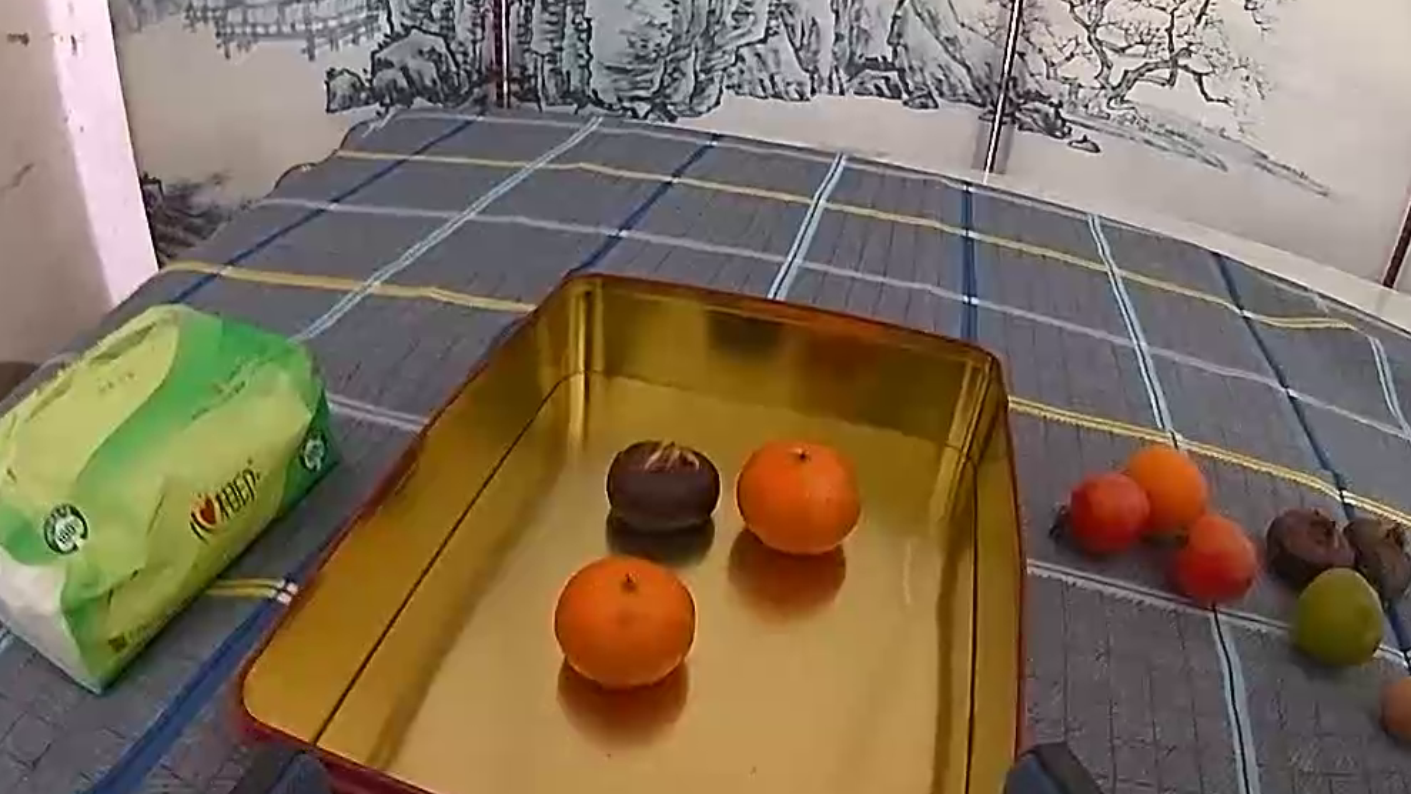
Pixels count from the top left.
How wide does the dark brown fruit seen at (661, 487) measure? A rough figure will do. Spell it out.
=> four centimetres
How wide do my fingers need to spread to hold the tangerine seen at (621, 617)? A rough figure will do. Spell it out.
=> four centimetres
How far does the camera sit from the dark brown fruit seen at (661, 487)? A rough figure will do. Spell it out.
=> twenty-nine centimetres
how far away is the tangerine seen at (621, 617) from the camera in this shot
A rough figure will do. Spell it out.
=> twenty-three centimetres
